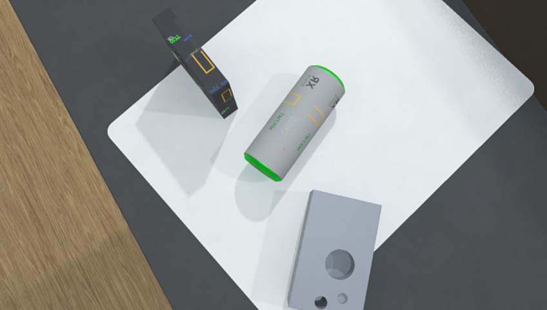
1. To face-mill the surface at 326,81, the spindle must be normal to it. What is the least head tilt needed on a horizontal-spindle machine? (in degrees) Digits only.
82
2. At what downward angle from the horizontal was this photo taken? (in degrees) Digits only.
80
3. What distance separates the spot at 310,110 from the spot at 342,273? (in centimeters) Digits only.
18
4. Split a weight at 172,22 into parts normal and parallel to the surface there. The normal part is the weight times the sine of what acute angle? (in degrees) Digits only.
90
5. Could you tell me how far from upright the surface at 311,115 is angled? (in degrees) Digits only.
62
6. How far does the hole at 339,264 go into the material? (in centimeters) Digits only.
2
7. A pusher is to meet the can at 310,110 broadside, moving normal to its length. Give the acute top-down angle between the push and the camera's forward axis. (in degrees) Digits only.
54
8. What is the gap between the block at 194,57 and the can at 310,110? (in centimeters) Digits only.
4
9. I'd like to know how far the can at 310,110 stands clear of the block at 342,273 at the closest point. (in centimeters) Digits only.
3
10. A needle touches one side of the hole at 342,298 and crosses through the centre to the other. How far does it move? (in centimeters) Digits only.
1
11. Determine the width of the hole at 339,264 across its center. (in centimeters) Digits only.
3
